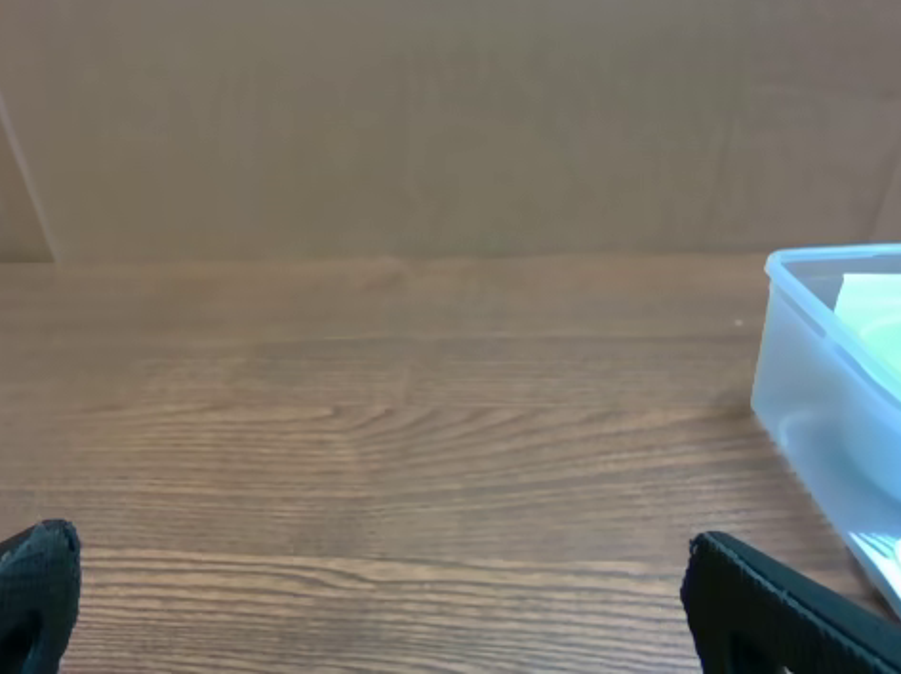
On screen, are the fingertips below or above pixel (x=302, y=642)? Above
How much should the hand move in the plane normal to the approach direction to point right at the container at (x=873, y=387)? Right: 7.8 inches, down: 2.3 inches
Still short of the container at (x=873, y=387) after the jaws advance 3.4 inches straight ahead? Yes
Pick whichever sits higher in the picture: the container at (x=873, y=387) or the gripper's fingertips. The container at (x=873, y=387)
